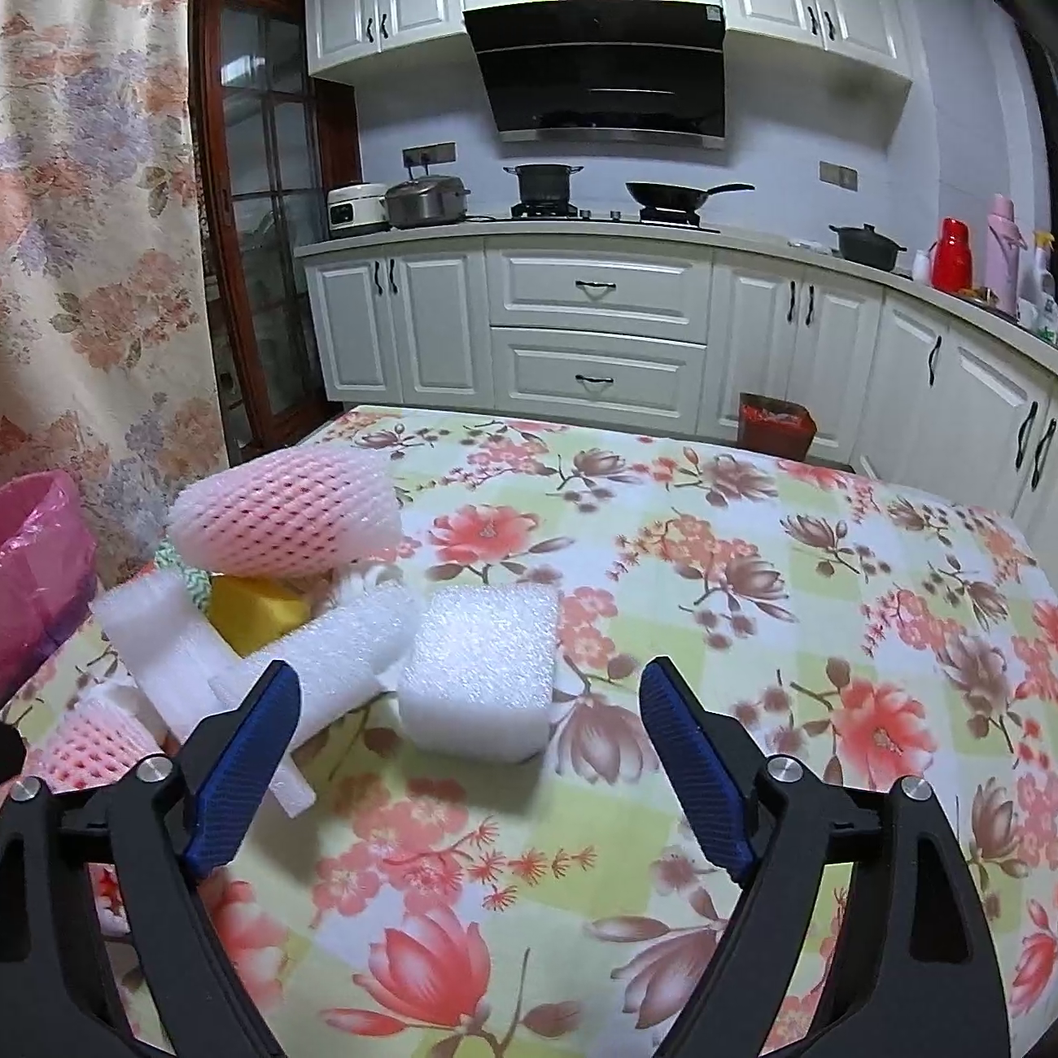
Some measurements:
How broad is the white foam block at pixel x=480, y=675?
6.1 cm or so.

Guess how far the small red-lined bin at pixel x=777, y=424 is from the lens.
Looks like 123.1 cm.

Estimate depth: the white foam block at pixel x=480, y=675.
I'd say 18.9 cm.

